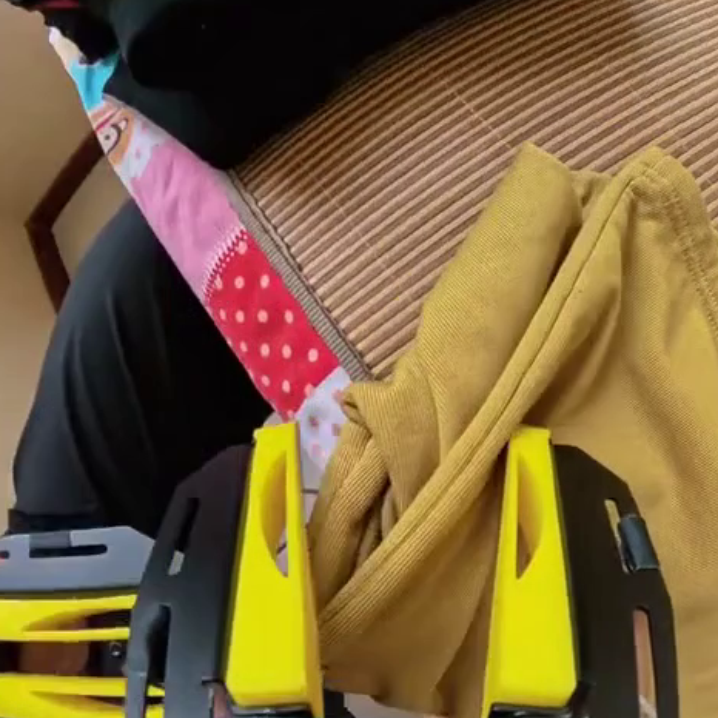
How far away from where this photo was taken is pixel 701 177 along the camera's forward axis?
7.89 inches

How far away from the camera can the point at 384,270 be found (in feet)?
0.822

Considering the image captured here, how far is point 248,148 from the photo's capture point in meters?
0.286

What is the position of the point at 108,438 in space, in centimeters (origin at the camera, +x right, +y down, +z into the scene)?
(-21.9, 6.1, 34.0)

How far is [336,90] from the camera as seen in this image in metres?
0.271

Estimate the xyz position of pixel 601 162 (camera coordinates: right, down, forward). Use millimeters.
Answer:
(138, -121, 221)

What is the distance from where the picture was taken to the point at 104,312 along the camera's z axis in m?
0.344

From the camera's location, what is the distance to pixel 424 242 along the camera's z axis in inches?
9.60

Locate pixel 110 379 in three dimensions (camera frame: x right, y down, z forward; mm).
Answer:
(-213, 11, 341)

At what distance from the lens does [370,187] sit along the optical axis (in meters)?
0.257

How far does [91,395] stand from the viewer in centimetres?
33.7

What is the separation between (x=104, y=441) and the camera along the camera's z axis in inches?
13.30

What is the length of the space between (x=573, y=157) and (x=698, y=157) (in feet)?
0.268
